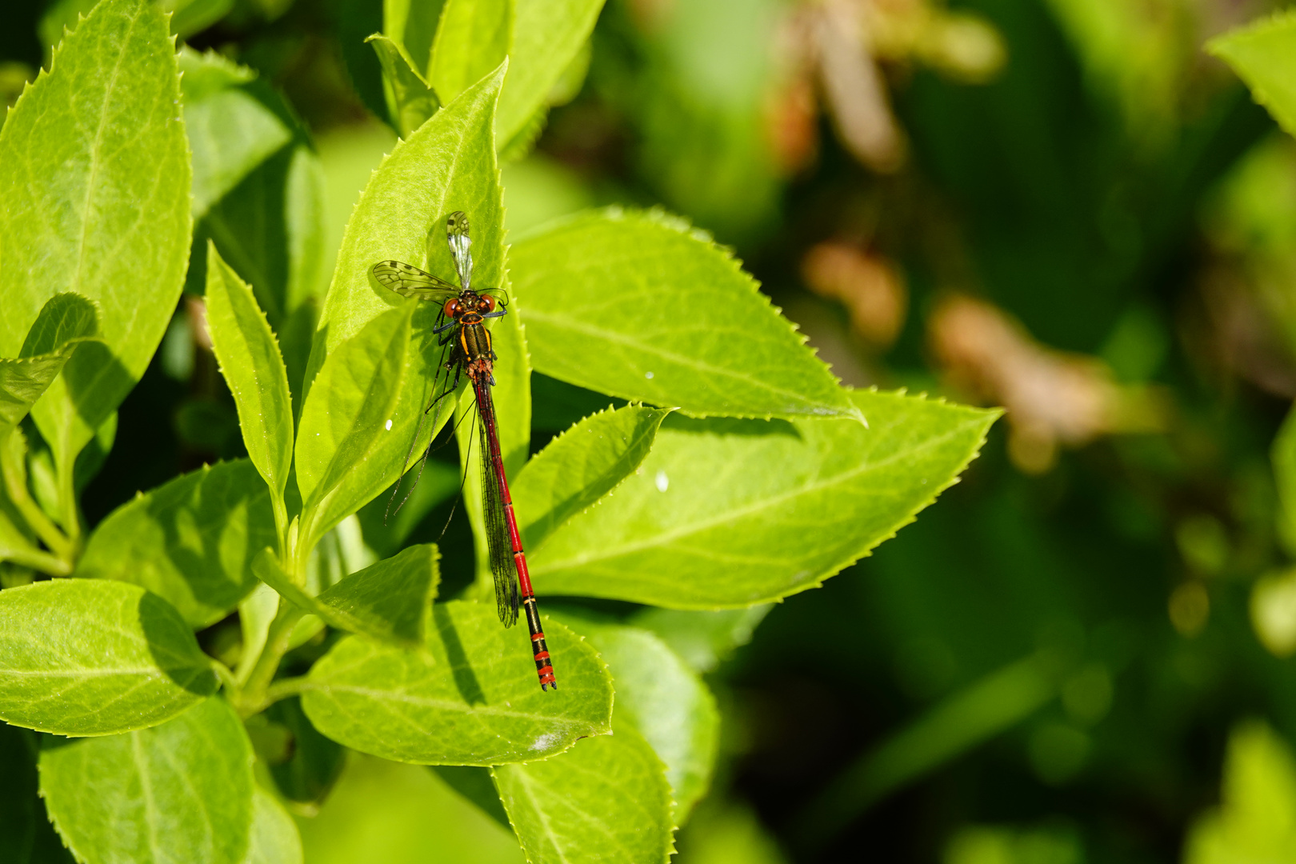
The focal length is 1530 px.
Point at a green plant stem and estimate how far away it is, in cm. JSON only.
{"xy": [269, 659], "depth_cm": 13.5}
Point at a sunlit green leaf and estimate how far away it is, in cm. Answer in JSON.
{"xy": [415, 240], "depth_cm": 12.6}
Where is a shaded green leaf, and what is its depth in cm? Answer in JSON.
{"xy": [760, 504], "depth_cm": 14.7}
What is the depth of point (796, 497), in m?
0.147
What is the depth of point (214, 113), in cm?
15.5
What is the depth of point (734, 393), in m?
0.138
